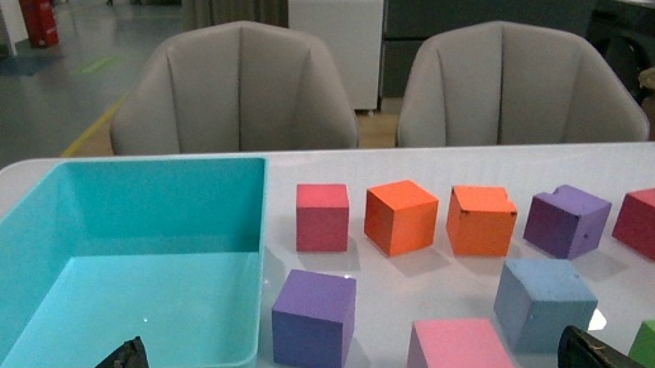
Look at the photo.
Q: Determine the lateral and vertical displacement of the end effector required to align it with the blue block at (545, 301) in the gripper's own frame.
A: Right by 19.9cm and down by 19.1cm.
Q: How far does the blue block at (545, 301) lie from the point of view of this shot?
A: ~41.3cm.
